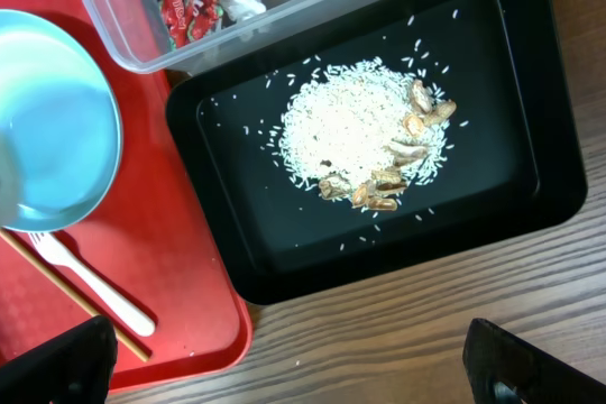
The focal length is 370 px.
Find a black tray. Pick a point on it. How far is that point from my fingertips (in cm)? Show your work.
Where the fingertips would meet: pixel (288, 335), depth ≈ 9.5 cm
Black tray: pixel (506, 191), depth ≈ 29.1 cm
Forward = object depth - fingertip depth = 29.1 - 9.5 = 19.6 cm
Right of the fingertips ≈ 17.5 cm
Down from the fingertips ≈ -4.3 cm
Distance = √(forward² + right² + down²) = √(19.6² + 17.5² + (-4.3)²) = 26.6 cm
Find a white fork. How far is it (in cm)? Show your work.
Pixel: (52, 250)
Opposite edges: (33, 233), (150, 334)
Size in pixels = √((150 - 33)² + (334 - 233)²) = 155 px
Real size ≈ 14.6 cm
Depth = focal length · real size / size in pixels = 370 · 14.6 / 155 = 34.9 cm
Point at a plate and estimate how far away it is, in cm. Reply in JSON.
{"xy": [15, 67], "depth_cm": 31.3}
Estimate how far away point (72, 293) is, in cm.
35.6
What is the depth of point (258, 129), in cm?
30.2
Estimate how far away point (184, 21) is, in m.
0.261
